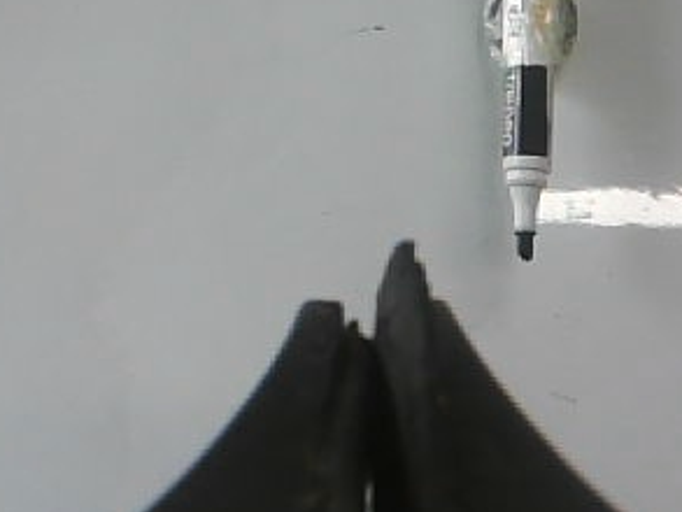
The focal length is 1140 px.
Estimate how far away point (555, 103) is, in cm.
36.9
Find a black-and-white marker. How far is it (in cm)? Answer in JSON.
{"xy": [534, 33], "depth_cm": 34.5}
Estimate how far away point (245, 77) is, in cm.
37.7
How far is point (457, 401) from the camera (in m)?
0.097
